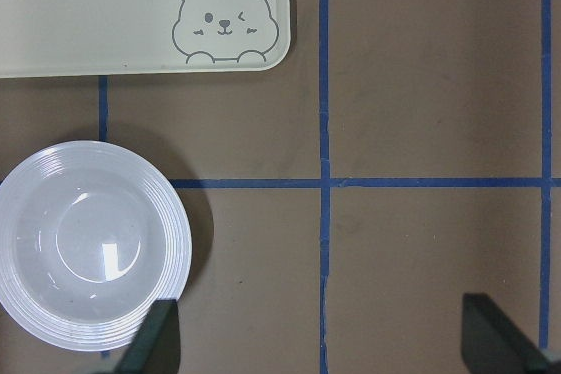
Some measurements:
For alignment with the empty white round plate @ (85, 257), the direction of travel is left.
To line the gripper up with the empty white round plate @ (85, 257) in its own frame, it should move 230mm left and 111mm down.
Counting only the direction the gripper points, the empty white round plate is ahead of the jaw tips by 340mm.
